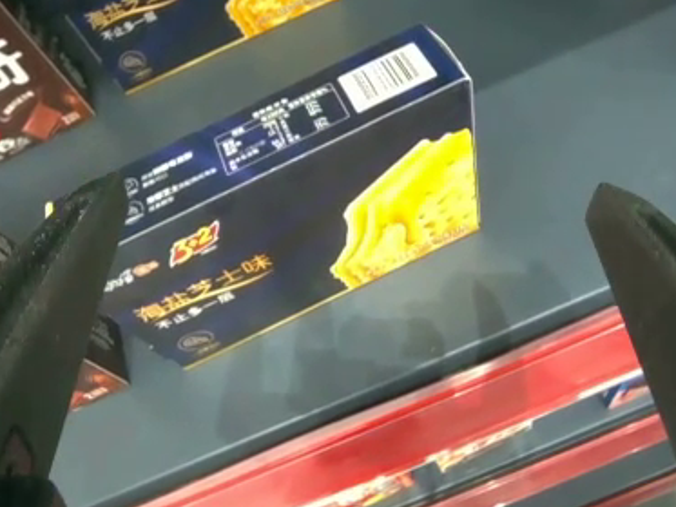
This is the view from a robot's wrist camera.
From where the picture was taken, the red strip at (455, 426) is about 28.1 cm away.
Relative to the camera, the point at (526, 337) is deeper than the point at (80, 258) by 17.0 cm.
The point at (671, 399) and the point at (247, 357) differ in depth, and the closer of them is the point at (671, 399).
